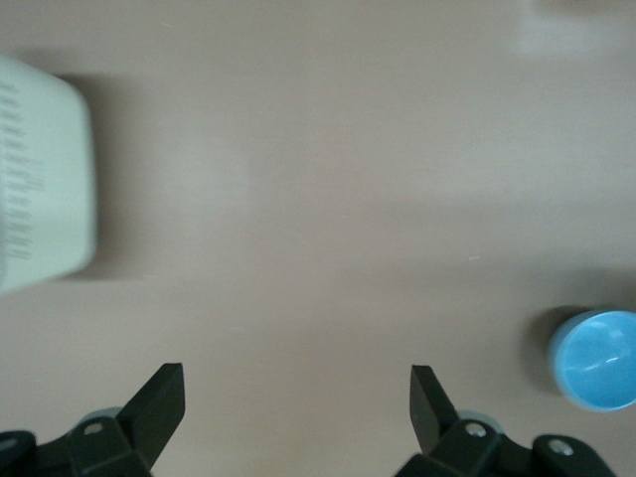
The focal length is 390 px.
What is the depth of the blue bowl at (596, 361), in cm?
51.2
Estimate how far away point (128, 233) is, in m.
0.515
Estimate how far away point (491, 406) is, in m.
0.555
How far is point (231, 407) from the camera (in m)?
0.550
